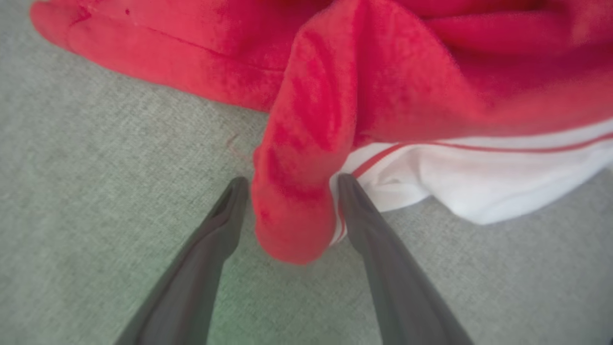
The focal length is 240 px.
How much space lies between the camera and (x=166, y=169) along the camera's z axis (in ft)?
0.31

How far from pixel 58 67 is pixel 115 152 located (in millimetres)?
46

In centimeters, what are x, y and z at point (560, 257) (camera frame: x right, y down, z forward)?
(12.5, 4.5, 10.8)

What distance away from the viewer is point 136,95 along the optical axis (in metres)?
0.10

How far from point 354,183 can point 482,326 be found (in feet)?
0.31

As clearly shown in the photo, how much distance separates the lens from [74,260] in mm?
93

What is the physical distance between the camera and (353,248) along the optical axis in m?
0.10

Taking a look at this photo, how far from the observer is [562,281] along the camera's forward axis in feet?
0.36

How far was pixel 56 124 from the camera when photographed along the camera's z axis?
94 millimetres

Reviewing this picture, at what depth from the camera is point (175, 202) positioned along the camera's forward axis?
3.71 inches

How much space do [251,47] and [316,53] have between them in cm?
3.1

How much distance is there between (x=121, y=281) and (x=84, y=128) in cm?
6.6

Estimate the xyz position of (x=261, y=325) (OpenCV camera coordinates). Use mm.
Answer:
(-18, 66, 96)

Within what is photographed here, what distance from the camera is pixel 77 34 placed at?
0.08 m

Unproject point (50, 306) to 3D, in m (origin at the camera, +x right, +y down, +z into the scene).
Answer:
(-0.109, 0.061, 0.093)

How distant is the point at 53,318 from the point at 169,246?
0.06m

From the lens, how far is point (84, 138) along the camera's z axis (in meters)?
0.09
